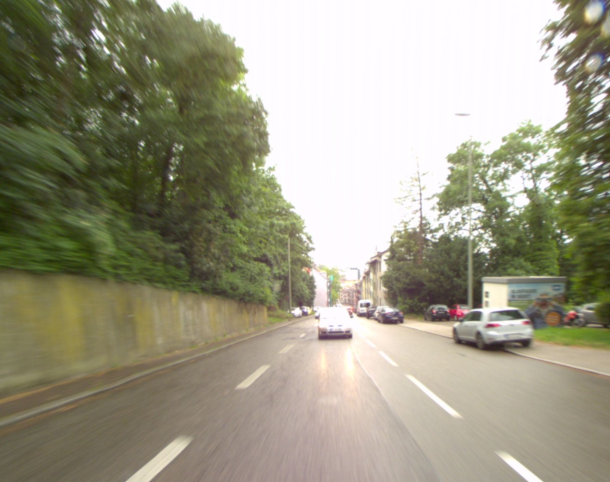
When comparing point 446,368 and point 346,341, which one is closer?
point 446,368

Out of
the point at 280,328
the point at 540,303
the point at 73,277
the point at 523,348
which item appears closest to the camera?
the point at 73,277

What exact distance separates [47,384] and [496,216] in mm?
43551

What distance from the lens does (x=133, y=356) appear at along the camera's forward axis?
11.3 m

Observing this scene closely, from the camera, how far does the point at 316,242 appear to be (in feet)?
227

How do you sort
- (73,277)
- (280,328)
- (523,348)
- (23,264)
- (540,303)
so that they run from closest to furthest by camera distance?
(23,264) < (73,277) < (523,348) < (540,303) < (280,328)

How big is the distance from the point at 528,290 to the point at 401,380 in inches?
568

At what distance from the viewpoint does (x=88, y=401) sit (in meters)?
7.25

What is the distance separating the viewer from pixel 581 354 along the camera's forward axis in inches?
454

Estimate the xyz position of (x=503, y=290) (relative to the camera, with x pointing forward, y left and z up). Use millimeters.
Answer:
(19737, -10544, -2617)

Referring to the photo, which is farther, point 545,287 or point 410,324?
point 410,324

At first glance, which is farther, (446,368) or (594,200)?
(594,200)

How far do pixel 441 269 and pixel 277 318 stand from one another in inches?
694

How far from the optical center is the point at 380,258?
199 ft

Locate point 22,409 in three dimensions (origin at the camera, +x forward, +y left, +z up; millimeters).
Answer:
(6698, 5034, -2996)

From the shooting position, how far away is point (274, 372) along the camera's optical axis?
31.9ft

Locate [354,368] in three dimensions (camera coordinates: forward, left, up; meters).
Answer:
(9.88, -1.32, -3.41)

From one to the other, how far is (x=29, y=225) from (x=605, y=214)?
16680 mm

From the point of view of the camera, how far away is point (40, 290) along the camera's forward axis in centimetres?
827

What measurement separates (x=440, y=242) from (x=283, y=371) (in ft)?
113

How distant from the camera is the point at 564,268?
39.9 metres

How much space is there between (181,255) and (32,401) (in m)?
8.67

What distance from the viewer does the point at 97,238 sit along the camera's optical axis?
9.33 meters
